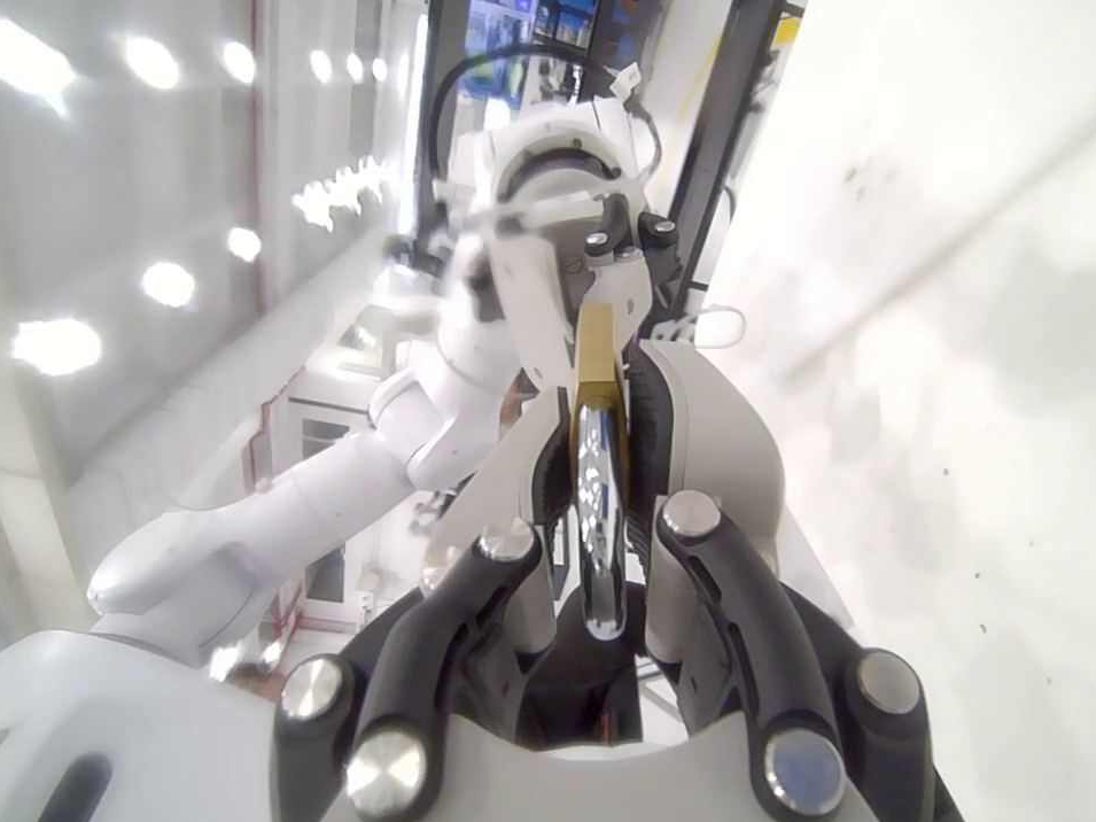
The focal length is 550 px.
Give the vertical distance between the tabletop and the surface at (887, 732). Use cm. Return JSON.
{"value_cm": 15.7}
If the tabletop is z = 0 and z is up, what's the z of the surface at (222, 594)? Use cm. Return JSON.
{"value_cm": 41.0}
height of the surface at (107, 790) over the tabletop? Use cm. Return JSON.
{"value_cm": 39.2}
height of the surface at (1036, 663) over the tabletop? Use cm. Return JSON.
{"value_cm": 0.0}
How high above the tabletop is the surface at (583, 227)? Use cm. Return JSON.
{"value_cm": 18.9}
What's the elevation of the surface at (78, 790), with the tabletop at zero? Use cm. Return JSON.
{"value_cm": 40.4}
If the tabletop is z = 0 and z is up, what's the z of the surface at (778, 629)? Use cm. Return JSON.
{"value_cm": 16.9}
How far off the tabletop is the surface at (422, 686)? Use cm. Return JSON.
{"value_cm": 21.3}
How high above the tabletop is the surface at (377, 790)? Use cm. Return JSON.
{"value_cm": 21.6}
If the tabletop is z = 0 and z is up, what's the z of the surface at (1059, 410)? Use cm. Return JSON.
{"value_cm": 0.0}
